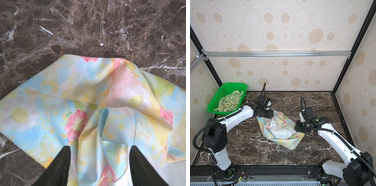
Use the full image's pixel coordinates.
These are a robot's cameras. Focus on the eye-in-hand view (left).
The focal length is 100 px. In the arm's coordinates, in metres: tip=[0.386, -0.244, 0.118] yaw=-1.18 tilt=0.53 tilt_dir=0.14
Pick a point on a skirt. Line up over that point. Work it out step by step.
Skirt: at (65, 90)
Where the gripper would land: (93, 133)
Error right in the picture ≈ -0.044 m
Error up in the picture ≈ 0.059 m
Picture right, in the arm's axes = (cos(yaw), sin(yaw)) = (cos(-1.18), sin(-1.18)) = (0.381, -0.925)
Picture up, in the arm's axes = (-sin(yaw), cos(yaw)) = (0.925, 0.381)
Move = error right × picture right + error up × picture up = -0.044 × (0.381, -0.925) + 0.059 × (0.925, 0.381) = (0.038, 0.063) m
Goal = tip + move = (0.386, -0.244) + (0.038, 0.063) = (0.424, -0.181) m
Length of the move = √(0.038² + 0.063²) = 0.074 m
Lined up already (within 0.02 m)? 0.074 ≥ 0.02, so no
